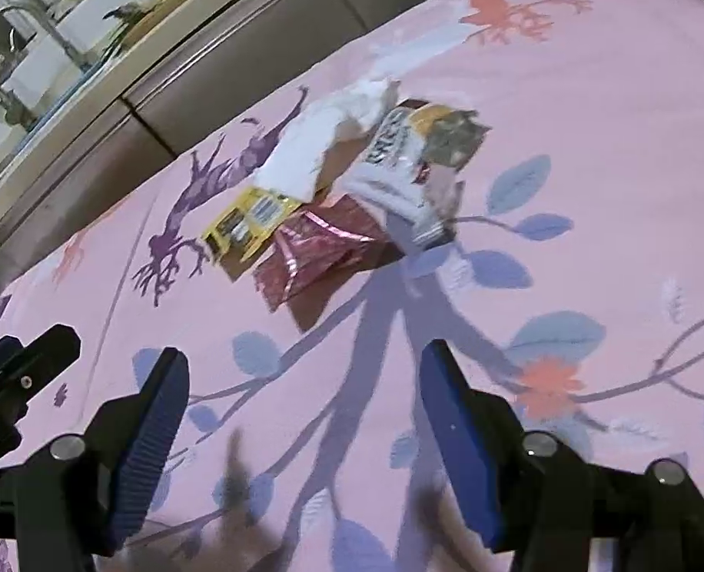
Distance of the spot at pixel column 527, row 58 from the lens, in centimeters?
28.4
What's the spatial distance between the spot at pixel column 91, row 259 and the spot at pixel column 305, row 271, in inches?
15.4
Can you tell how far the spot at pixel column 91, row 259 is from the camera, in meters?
0.515
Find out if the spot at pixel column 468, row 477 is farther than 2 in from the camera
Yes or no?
Yes
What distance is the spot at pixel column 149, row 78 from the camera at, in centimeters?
63.0
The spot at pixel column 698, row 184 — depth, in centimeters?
17.3
